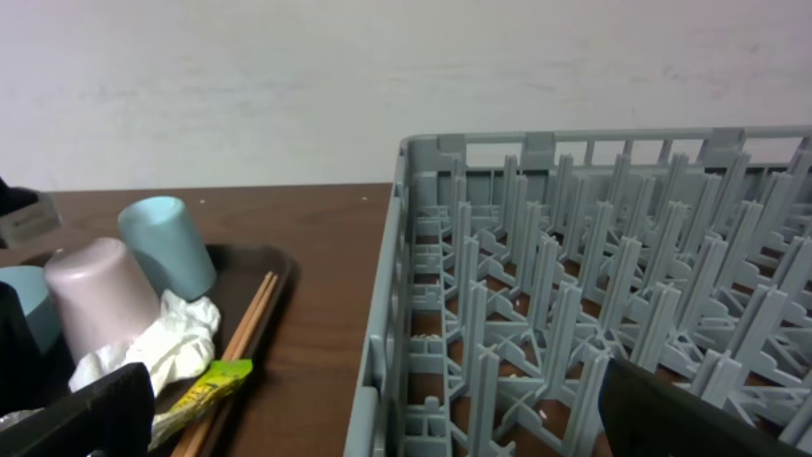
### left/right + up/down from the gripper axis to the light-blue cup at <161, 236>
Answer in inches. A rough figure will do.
7 inches left, 3 inches down

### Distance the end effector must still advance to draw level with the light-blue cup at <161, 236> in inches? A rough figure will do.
10 inches

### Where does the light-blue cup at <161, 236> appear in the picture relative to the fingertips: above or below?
above

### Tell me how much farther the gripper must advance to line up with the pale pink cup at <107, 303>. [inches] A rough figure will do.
8 inches

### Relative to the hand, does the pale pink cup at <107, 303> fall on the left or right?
left

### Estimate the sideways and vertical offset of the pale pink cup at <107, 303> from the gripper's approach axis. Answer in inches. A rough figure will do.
8 inches left, 4 inches down

